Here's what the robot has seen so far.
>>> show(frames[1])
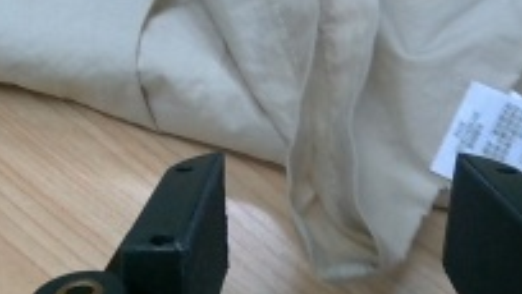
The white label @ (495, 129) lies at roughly 13.9 centimeters from the camera.
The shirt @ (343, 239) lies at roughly 13.2 centimeters from the camera.
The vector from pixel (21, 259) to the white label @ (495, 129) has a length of 13.3 centimeters.
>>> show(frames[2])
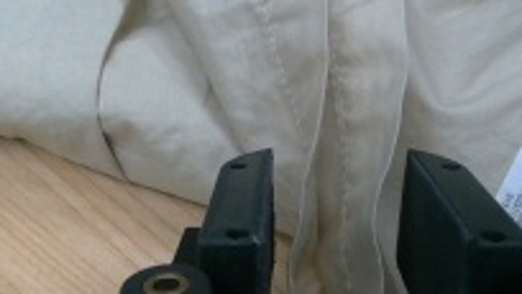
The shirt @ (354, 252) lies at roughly 9.7 centimeters from the camera.
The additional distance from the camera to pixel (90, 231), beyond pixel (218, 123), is 2.0 centimeters.
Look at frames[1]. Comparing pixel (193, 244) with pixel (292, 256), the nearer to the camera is pixel (193, 244).
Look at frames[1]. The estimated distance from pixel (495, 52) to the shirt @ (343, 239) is 6.2 centimeters.
